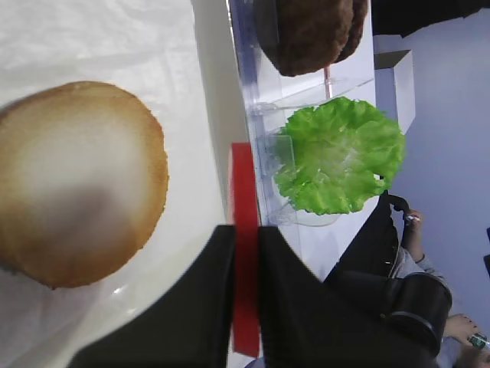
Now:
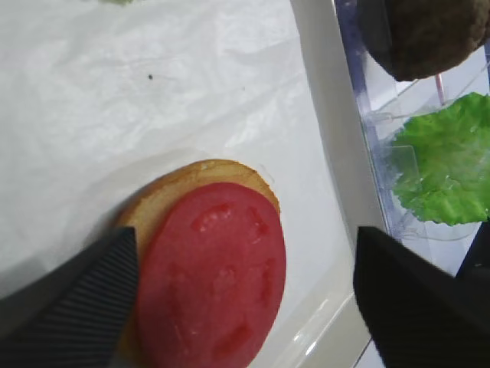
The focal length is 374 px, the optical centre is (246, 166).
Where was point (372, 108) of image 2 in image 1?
[261, 100]
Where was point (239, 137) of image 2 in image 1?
[117, 83]
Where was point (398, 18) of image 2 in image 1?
[285, 18]
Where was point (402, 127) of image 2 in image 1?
[287, 122]
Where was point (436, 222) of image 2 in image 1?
[307, 211]
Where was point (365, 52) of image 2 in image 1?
[258, 48]
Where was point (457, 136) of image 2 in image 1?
[329, 134]
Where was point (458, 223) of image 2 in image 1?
[325, 213]
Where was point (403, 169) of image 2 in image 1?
[285, 160]
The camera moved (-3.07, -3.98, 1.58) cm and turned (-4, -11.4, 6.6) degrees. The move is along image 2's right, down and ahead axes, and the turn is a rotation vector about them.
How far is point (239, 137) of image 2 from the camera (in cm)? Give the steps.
Match in image 1: (117, 83)
Lens distortion: small
Corrected for the turn = (117, 83) rotated by (4, 11.4, -6.6) degrees = (185, 71)
Shift in y = 71 - 137 = -66 px
Pixels from centre = 71 - 166 = -95 px
Depth = (focal length · move down - pixels from centre · move ahead) / shift = (374 · (-3.98) - (-95) · 1.58) / (-66) = (-1488.52 - (-150.1)) / (-66) = -1338.42 / (-66) = 20.3 cm
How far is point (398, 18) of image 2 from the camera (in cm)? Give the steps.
Match in image 1: (285, 18)
Lens distortion: small
Corrected for the turn = (285, 18) rotated by (4, 11.4, -6.6) degrees = (345, -28)
Shift in x = 345 - 398 = -53 px
Pixels from centre = 345 - 246 = 99 px
Depth = (focal length · move right - pixels from centre · move ahead) / shift = (374 · (-3.07) - 99 · 1.58) / (-53) = (-1148.18 - 156.42) / (-53) = -1304.6 / (-53) = 24.6 cm
